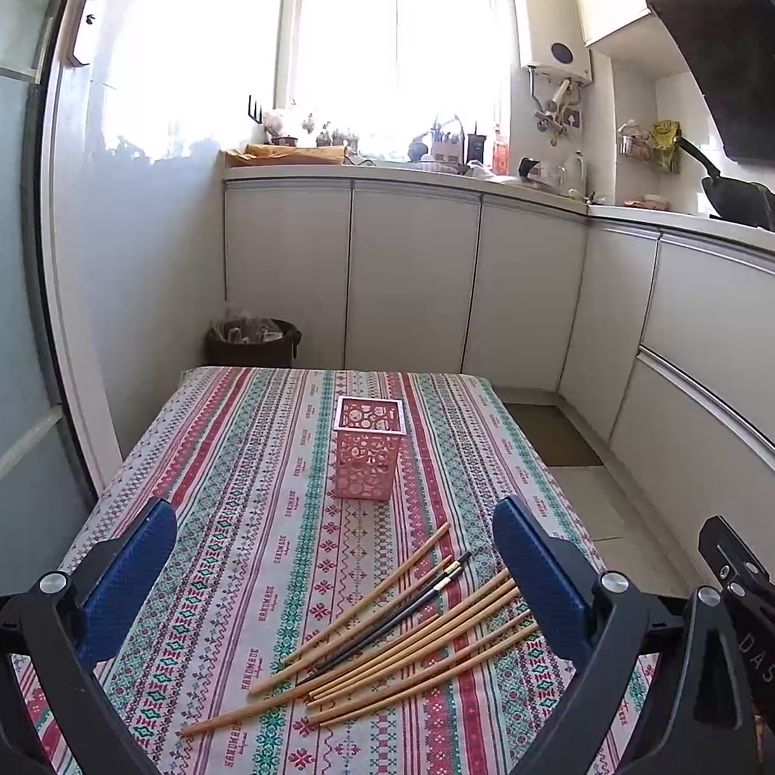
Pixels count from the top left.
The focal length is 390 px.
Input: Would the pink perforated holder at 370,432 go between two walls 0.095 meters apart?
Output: Yes.
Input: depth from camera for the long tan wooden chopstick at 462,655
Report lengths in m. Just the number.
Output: 0.260
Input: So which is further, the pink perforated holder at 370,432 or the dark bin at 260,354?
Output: dark bin
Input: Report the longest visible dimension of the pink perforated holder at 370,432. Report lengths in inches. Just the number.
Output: 4.7
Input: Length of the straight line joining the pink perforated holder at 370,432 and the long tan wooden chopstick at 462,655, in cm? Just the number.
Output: 24.1
